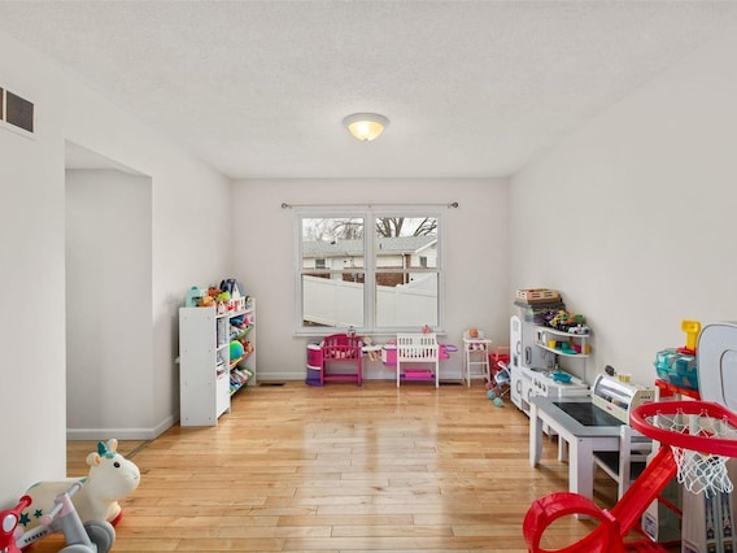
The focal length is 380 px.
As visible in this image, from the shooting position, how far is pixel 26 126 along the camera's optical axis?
202 centimetres

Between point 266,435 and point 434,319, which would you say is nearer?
point 266,435

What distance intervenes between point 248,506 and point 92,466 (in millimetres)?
861

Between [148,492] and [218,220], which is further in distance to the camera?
[218,220]

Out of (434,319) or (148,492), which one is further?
(434,319)

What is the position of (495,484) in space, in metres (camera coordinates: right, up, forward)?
(0.81, -1.33, 2.40)

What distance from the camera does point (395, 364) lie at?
15.3ft

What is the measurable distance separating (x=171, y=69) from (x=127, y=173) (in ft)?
3.97

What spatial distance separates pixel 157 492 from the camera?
2412 millimetres

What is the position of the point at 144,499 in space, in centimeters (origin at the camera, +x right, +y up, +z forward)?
(-136, -136, 234)

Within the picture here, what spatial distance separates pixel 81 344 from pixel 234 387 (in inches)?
55.5

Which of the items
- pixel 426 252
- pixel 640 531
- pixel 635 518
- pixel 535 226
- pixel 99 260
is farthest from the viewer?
pixel 426 252

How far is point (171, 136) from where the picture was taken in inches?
132

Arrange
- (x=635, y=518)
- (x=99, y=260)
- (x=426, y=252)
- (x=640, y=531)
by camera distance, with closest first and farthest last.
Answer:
1. (x=635, y=518)
2. (x=640, y=531)
3. (x=99, y=260)
4. (x=426, y=252)

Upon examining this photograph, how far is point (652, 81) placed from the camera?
7.47ft

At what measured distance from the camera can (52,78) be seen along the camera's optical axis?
7.22ft

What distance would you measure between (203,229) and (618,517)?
13.1ft

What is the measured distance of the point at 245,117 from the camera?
291 cm

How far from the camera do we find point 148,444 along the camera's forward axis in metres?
3.07

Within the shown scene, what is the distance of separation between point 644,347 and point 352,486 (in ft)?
6.79

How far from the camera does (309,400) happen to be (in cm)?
407

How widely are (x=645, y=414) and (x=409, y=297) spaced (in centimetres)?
336

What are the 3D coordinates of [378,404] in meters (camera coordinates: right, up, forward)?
(0.10, -1.32, 3.92)
